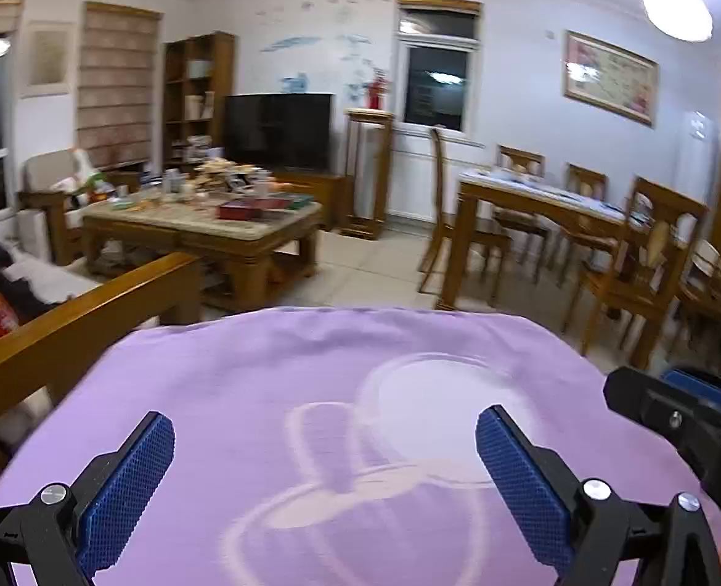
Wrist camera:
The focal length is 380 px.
From the camera's point of view, is the television at (278, 131) or the purple cloth at (334, 451) farther away?
Answer: The television, I'd say.
Can you tell how far the cluttered wooden coffee table at (204, 217) is from the camera in feet? Round it.
Answer: About 6 feet.
20 feet — is the spot at pixel (413, 36) closer than that to the camera?
Answer: yes
For this image, is the camera closer to the spot at pixel (370, 551) or not, when compared with the spot at pixel (399, 97)?
Answer: yes
Say the depth of the spot at pixel (364, 44). [feet] Round it.
Answer: Its depth is about 10 feet.
What is the depth value of the spot at pixel (83, 268) in feet? Round it.
Answer: Approximately 7 feet.
Checking: how far is the spot at pixel (92, 150) from my camera right now in feet? Round it.
Answer: Looks like 9 feet.
